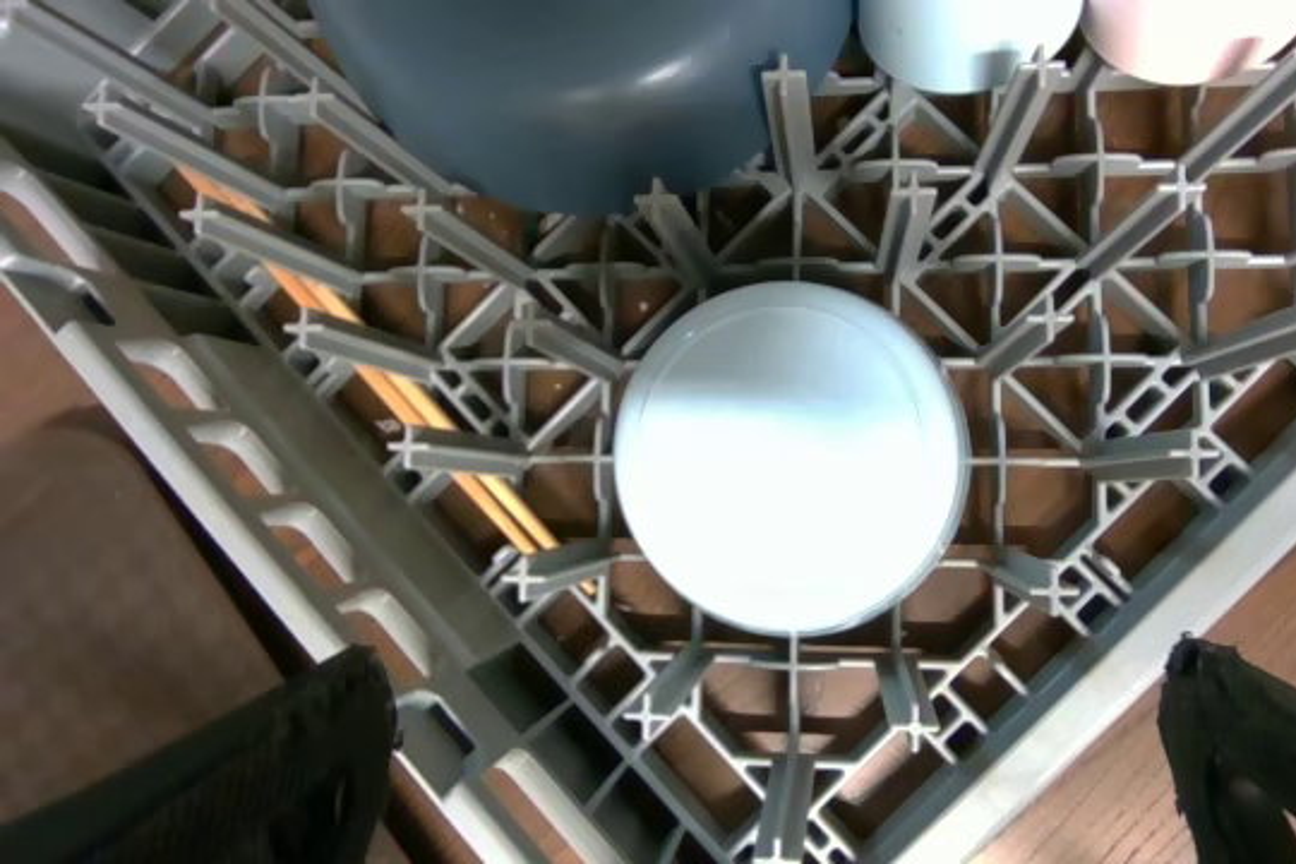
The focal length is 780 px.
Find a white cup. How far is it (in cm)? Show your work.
Location: (1170, 39)
Endpoints: (1090, 42), (1287, 42)
Span in pixels = 1287 - 1090 = 197 px
Actual span ~ 6.0 cm
Depth = focal length * actual span / span in pixels = 780 * 6.0 / 197 = 23.8 cm
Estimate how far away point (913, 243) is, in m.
0.25
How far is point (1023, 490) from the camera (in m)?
0.30
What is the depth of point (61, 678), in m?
0.34
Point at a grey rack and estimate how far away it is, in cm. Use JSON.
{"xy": [152, 301], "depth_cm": 28.8}
